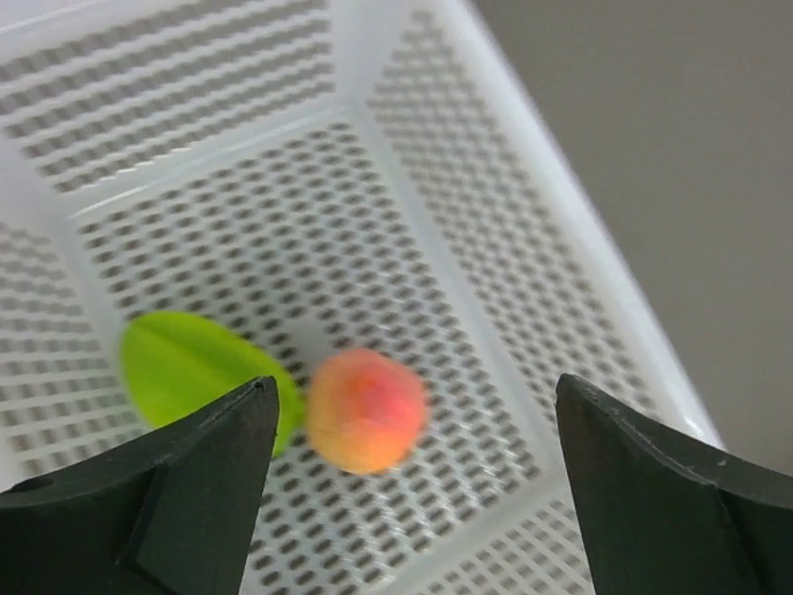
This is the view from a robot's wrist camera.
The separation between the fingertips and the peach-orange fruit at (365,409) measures 9.9 cm.
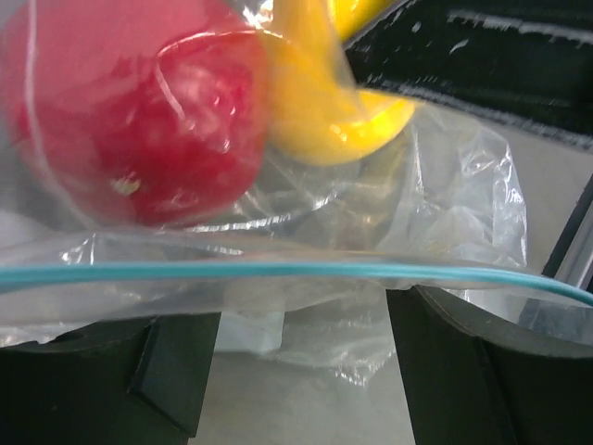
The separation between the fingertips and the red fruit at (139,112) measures 8.5 cm.
